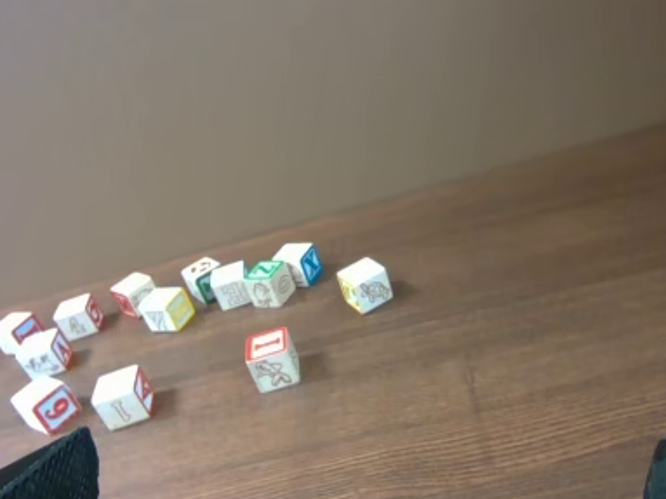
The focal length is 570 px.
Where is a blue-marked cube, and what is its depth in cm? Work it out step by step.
Position in the image: (296, 254)
Endpoints: (286, 243), (317, 279)
Size in pixels = √((317 - 286)² + (279 - 243)²) = 48 px
True size ≈ 4.3 cm
Distance = focal length × true size / size in pixels = 570 × 4.3 / 48 = 51.1 cm
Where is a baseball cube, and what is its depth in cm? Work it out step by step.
Position in the image: (122, 399)
Endpoints: (114, 372), (131, 423)
Size in pixels = √((131 - 114)² + (423 - 372)²) = 54 px
True size ≈ 3.9 cm
Distance = focal length × true size / size in pixels = 570 × 3.9 / 54 = 41.2 cm
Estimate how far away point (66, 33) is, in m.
0.519
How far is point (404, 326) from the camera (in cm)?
42.6
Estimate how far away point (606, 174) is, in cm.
55.4
